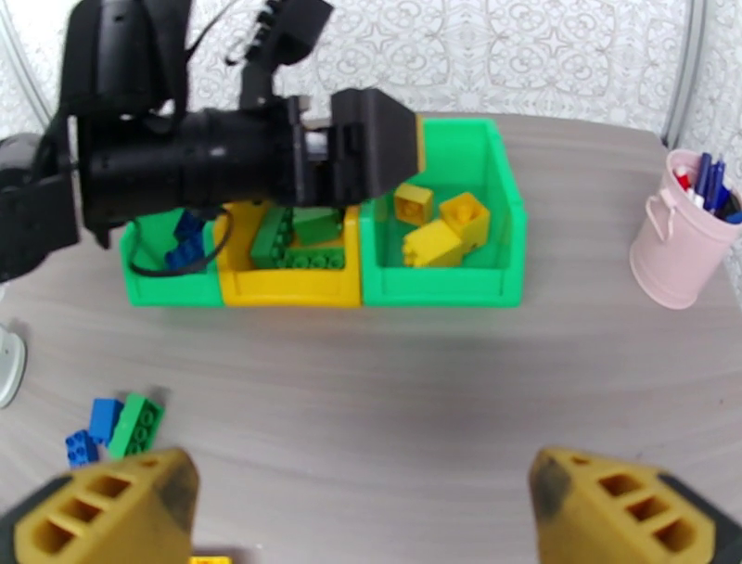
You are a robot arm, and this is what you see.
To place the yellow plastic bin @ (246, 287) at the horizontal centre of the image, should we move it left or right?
Right.

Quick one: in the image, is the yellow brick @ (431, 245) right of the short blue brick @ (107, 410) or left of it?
Right.

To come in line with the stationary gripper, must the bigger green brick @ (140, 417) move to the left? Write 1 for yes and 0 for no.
0

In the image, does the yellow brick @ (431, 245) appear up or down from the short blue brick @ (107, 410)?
Up.

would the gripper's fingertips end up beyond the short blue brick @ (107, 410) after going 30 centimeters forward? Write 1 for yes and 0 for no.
1

